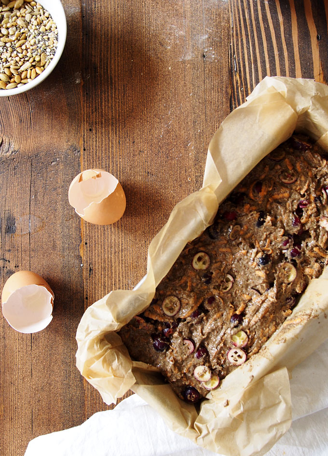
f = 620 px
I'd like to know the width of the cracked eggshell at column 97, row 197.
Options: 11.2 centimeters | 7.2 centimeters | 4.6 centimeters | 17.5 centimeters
4.6 centimeters
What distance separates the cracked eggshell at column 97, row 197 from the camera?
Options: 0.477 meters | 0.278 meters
0.477 meters
